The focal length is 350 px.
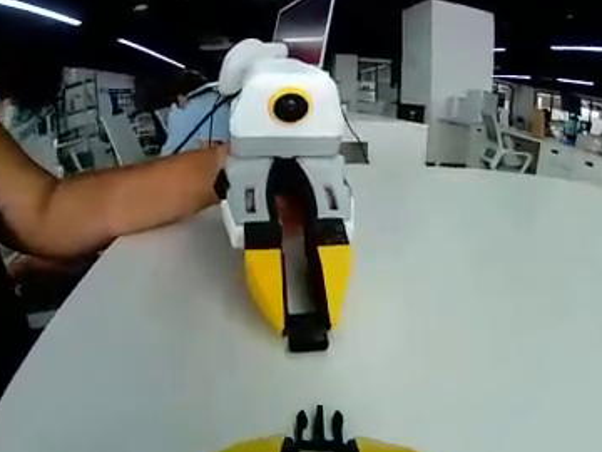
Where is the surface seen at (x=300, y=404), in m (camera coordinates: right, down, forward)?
(-0.001, 0.077, 0.139)

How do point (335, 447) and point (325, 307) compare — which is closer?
point (335, 447)

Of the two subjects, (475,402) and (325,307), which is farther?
(325,307)

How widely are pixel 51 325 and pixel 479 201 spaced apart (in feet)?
1.620

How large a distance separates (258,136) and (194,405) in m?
0.161

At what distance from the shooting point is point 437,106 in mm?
4228

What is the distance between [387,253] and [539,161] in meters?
2.962

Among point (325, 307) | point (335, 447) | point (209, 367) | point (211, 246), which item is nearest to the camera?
point (335, 447)

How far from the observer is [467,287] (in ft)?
0.749

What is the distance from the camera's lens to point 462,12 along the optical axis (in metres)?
3.803

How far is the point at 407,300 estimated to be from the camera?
215mm

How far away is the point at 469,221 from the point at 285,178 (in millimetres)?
227

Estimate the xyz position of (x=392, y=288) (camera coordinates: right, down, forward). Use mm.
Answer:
(62, 42, 230)

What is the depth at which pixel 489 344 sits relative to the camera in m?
0.168

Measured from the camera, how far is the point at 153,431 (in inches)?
4.84

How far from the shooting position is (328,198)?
0.754ft

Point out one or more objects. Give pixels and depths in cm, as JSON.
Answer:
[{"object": "table", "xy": [591, 374], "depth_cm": 13.3}]

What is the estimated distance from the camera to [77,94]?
471.1cm
